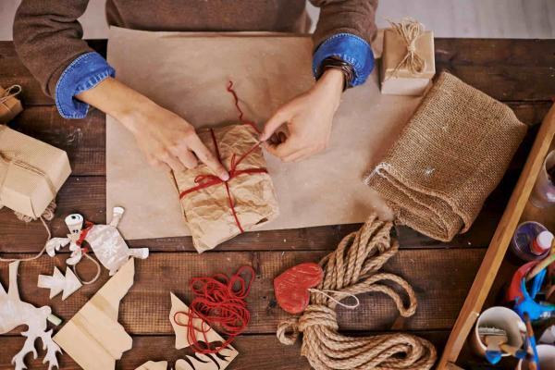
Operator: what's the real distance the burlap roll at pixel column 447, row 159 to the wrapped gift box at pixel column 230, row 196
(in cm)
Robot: ~33.4 centimeters
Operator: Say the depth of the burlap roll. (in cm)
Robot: ~120.3 centimeters
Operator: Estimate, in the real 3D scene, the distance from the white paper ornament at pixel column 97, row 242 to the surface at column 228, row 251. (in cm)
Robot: ~19.4 centimeters
